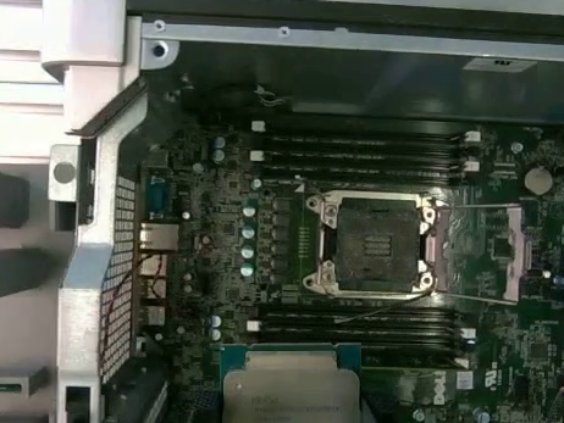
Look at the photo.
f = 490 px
Tell me how far into the scene the point at (303, 205) sits, measured from the camera.
A) 24.3 inches
B) 13.7 inches

B) 13.7 inches

Depth of the point at (171, 407) from the viewer?
A) 5.0 inches
B) 13.2 inches
C) 8.1 inches

B) 13.2 inches

Report the point-to-point distance between the point at (464, 135) and the point at (405, 231).
A) 3.0 inches
B) 5.5 inches
C) 1.7 inches

A) 3.0 inches

Checking: how far is the point at (464, 135) from my camera right now?
A) 13.5 inches
B) 4.7 inches
C) 7.9 inches
D) 2.7 inches

A) 13.5 inches

Straight-line distance, the point at (171, 407) to the point at (426, 267)?
A) 8.1 inches
B) 23.0 inches
C) 13.7 inches
D) 4.8 inches

A) 8.1 inches

What's the 3D distance the point at (538, 161) to the point at (303, 205)?
A) 4.4 inches
B) 16.1 inches
C) 6.8 inches
D) 10.5 inches

C) 6.8 inches

So how far away from us is the point at (405, 231) in this picture?
A) 22.0 inches
B) 13.7 inches
C) 8.5 inches
D) 35.5 inches

B) 13.7 inches

